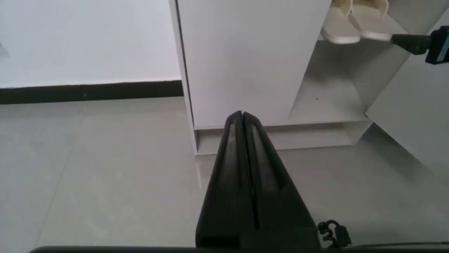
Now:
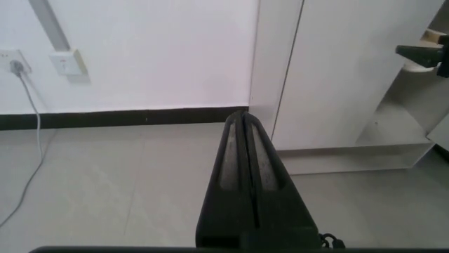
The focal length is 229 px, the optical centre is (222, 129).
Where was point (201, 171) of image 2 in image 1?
[135, 149]
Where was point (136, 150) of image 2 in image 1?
[71, 127]
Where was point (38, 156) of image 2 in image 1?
out of view
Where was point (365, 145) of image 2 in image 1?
[299, 122]
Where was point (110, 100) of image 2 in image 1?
[39, 74]
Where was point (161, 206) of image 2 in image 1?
[88, 184]
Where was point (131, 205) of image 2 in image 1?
[58, 183]
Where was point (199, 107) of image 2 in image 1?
[137, 81]
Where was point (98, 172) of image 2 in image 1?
[30, 150]
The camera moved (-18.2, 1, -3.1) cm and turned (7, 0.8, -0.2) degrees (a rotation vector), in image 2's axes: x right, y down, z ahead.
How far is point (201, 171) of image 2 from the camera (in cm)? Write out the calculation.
In image 1: (135, 149)
Lens distortion: small
With the camera's turn undone = (135, 149) rotated by (-7, -0.8, 0.2) degrees = (130, 178)
Parallax in x = 130 − 201 = -71 px
Pixels from centre = 130 − 222 = -92 px
Depth = (focal length × move right − pixels from centre × move ahead) ÷ parallax = (229 × (-18.2) − (-92) × (-3.1)) ÷ (-71) = (-4167.8 − 285.2) ÷ (-71) = -4453 ÷ (-71) = 62.7 cm
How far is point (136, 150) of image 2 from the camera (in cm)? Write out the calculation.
In image 1: (71, 127)
Lens distortion: small
With the camera's turn undone = (71, 127) rotated by (-7, -0.8, 0.2) degrees = (65, 155)
Parallax in x = 65 − 136 = -71 px
Pixels from centre = 65 − 222 = -157 px
Depth = (focal length × move right − pixels from centre × move ahead) ÷ parallax = (229 × (-18.2) − (-157) × (-3.1)) ÷ (-71) = (-4167.8 − 486.7) ÷ (-71) = -4654.5 ÷ (-71) = 65.6 cm
